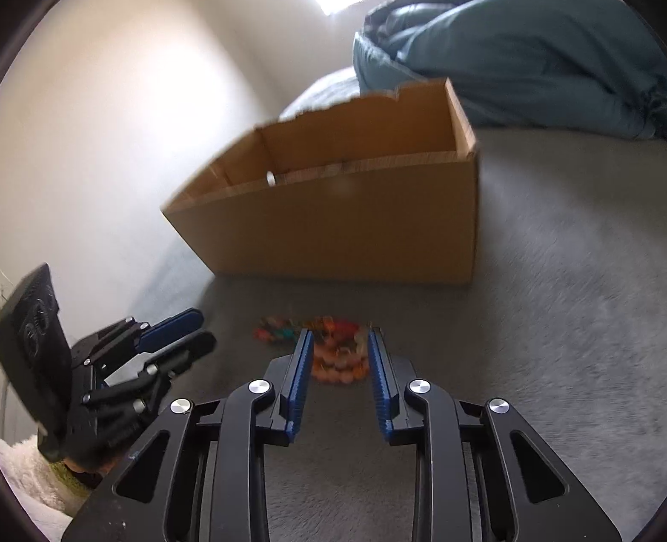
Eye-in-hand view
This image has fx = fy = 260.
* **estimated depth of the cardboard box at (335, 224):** 0.17 m
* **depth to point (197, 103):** 1.16 m
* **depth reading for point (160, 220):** 1.08 m
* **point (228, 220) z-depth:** 0.20 m
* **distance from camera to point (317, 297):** 0.23 m
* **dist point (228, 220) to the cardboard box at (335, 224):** 0.09 m
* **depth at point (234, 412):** 0.07 m
